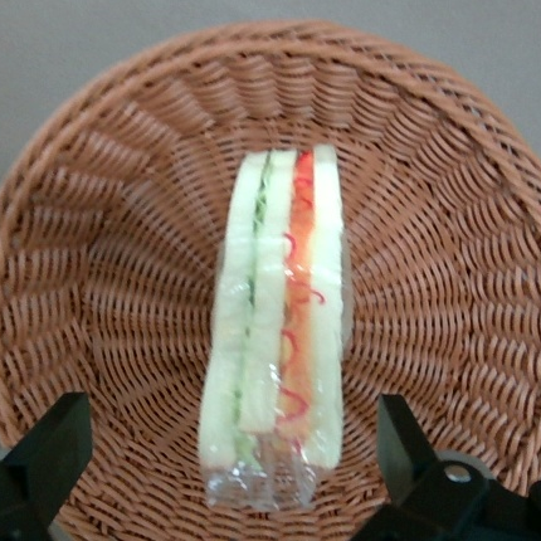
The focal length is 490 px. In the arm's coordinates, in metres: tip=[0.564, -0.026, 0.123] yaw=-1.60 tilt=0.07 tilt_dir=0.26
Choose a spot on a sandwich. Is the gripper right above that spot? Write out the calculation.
Sandwich: at (278, 315)
Spot straight below the gripper: (237, 401)
Error right in the image ~ 0.013 m
Error up in the image ~ 0.025 m
Image right, in the arm's axes = (cos(yaw), sin(yaw)) = (cos(-1.60), sin(-1.60)) = (-0.029, -1.000)
Image up, in the arm's axes = (-sin(yaw), cos(yaw)) = (1.000, -0.029)
Move = error right * image right + error up * image up = 0.013 * (-0.029, -1.000) + 0.025 * (1.000, -0.029) = (0.025, -0.014) m
Goal = tip + move = (0.564, -0.026) + (0.025, -0.014) = (0.589, -0.040) m
Distance to move = sqrt(0.025**2 + (-0.014)**2) = 0.029 m
Lined up (within 0.02 m)? 0.029 >= 0.02, so no
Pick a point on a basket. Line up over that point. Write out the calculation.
Basket: at (459, 302)
Spot straight below the gripper: (237, 401)
Error right in the image ~ 0.114 m
Error up in the image ~ 0.009 m
Image right, in the arm's axes = (cos(yaw), sin(yaw)) = (cos(-1.60), sin(-1.60)) = (-0.029, -1.000)
Image up, in the arm's axes = (-sin(yaw), cos(yaw)) = (1.000, -0.029)
Move = error right * image right + error up * image up = 0.114 * (-0.029, -1.000) + 0.009 * (1.000, -0.029) = (0.006, -0.114) m
Goal = tip + move = (0.564, -0.026) + (0.006, -0.114) = (0.570, -0.140) m
Distance to move = sqrt(0.006**2 + (-0.114)**2) = 0.114 m
Lined up already (within 0.02 m)? 0.114 >= 0.02, so no
